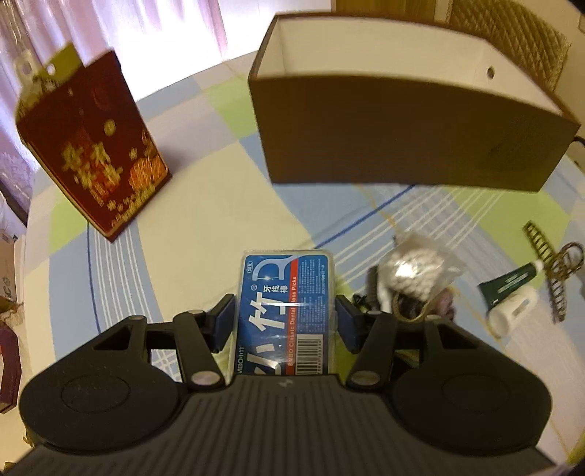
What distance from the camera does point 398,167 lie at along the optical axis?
0.775ft

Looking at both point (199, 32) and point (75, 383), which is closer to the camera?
point (75, 383)

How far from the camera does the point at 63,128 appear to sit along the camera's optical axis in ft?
0.49

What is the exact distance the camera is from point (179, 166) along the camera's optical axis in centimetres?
30.2

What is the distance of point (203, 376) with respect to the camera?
0.06 metres

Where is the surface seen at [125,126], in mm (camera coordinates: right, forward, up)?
(-147, 204, 99)

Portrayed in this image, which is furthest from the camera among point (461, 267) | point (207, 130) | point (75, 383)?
point (207, 130)

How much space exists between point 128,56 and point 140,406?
1.41m

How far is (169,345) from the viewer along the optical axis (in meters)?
0.09

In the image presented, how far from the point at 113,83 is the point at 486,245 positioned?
14.40 inches

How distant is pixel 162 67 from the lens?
3.466 feet

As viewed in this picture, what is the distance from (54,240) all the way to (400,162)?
0.42 metres

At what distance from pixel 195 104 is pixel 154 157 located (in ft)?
0.59

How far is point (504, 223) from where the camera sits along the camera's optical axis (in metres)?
0.22

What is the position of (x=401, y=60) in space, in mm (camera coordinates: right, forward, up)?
(182, 341, 276)

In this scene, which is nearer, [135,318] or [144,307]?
[135,318]

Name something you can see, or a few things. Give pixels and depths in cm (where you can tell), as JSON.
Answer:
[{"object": "clear bag", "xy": [417, 271]}, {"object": "brown cardboard box", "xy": [402, 128], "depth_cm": 19.7}, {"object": "blue floss pick box", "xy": [287, 311], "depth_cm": 13.8}]

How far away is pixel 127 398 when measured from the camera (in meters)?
0.05
